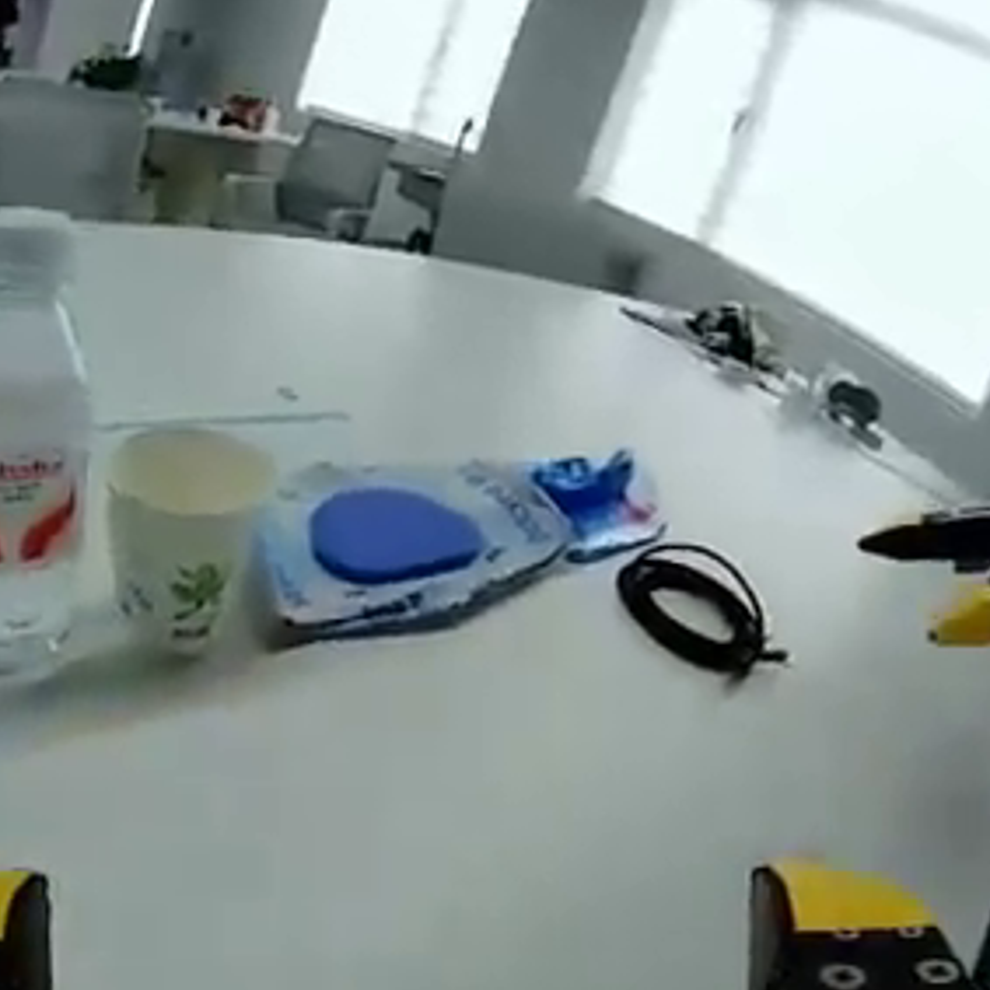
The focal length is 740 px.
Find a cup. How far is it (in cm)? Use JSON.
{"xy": [155, 512], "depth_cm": 25.5}
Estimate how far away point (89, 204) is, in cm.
134.1
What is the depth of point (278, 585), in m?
0.343
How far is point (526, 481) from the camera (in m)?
0.489
